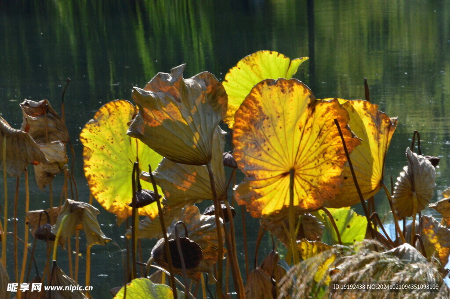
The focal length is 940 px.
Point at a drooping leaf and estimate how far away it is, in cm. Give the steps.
Position in the image: (288, 147)
Opposite edges: (281, 215), (292, 80)
Size in the image = √((292 − 281)² + (215 − 80)²) = 135 px
Real size ≈ 37.8 cm
Depth = focal length × real size / size in the image = 940 × 37.8 / 135 = 263.2 cm
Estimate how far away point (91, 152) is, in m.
3.119
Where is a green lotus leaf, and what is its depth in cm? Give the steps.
Position in the image: (115, 159)
Opposite edges: (107, 104), (125, 217)
Size in the image = √((125 − 107)² + (217 − 104)²) = 114 px
Real size ≈ 38.1 cm
Depth = focal length × real size / size in the image = 940 × 38.1 / 114 = 314.2 cm
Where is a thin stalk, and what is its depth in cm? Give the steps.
Position in the image: (218, 228)
Opposite edges: (210, 161), (221, 297)
Size in the image = √((221 − 210)² + (297 − 161)²) = 136 px
Real size ≈ 36.0 cm
Depth = focal length × real size / size in the image = 940 × 36.0 / 136 = 248.8 cm
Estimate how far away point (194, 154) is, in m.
2.473
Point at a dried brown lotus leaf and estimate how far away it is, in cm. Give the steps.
Position in the image: (180, 115)
Opposite edges: (155, 150), (208, 72)
Size in the image = √((208 − 155)² + (150 − 72)²) = 94 px
Real size ≈ 25.0 cm
Depth = focal length × real size / size in the image = 940 × 25.0 / 94 = 250.0 cm
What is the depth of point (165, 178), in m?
2.660
